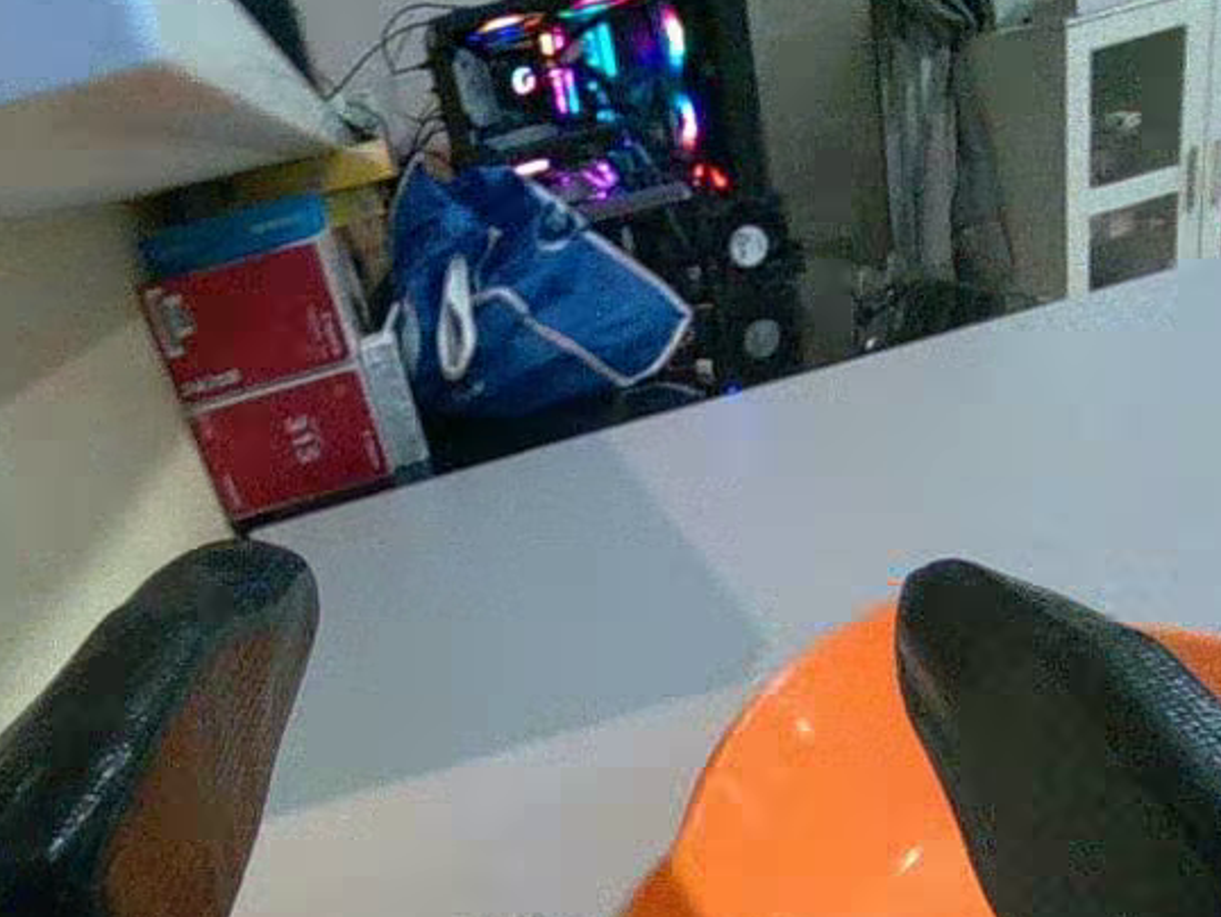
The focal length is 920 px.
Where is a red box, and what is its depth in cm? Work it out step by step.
Location: (268, 318)
Opposite edges: (240, 262), (275, 382)
Size in pixels = √((275 - 240)² + (382 - 262)²) = 125 px
Physical size ≈ 10.3 cm
Depth = focal length · physical size / size in pixels = 920 · 10.3 / 125 = 75.8 cm
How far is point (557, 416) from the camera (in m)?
0.890
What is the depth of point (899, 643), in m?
0.103
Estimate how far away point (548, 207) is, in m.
0.908
